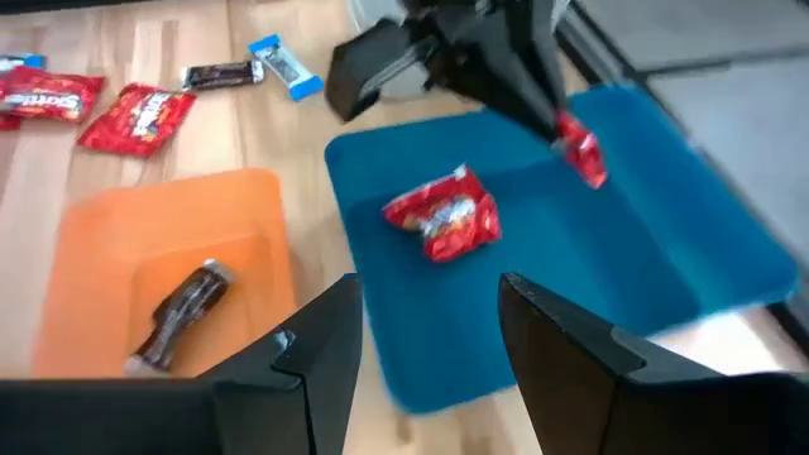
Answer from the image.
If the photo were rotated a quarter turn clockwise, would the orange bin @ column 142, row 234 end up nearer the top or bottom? top
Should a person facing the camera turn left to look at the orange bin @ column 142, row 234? no
